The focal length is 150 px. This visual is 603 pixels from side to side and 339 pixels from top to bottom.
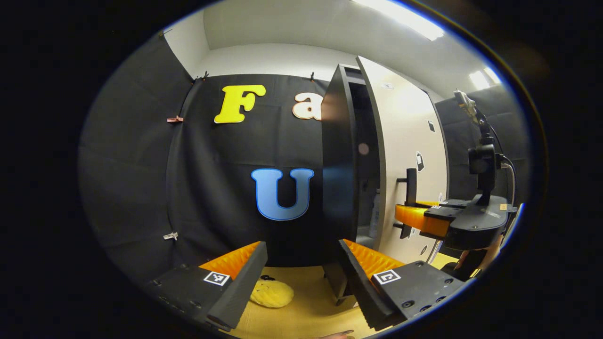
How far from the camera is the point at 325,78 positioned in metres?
0.88

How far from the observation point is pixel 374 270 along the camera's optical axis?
7.7 centimetres

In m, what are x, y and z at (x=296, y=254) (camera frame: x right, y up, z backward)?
(-0.024, -0.539, -0.739)

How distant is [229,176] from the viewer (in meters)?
0.70

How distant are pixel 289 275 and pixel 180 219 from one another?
708 mm

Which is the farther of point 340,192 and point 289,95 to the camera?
point 289,95

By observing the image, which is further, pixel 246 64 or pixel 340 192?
pixel 246 64

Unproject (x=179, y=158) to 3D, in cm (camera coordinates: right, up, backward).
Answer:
(-68.6, 8.6, -65.1)

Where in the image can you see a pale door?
(405,136)

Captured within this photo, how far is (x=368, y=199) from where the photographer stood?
615 mm

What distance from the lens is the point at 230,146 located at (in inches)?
28.15

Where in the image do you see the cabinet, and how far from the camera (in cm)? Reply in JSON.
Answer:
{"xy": [337, 165], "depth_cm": 42.8}

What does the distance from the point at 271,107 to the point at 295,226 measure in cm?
76.1

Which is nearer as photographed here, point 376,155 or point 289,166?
point 376,155

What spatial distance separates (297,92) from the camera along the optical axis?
0.84 meters

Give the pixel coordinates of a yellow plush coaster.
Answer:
(272, 293)

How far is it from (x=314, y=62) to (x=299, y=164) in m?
0.95

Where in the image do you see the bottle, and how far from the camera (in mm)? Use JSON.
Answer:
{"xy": [375, 214], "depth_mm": 462}

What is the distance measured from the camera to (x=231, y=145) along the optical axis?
0.72 m

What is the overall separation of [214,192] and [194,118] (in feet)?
1.67

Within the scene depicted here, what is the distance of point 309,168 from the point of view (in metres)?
0.79
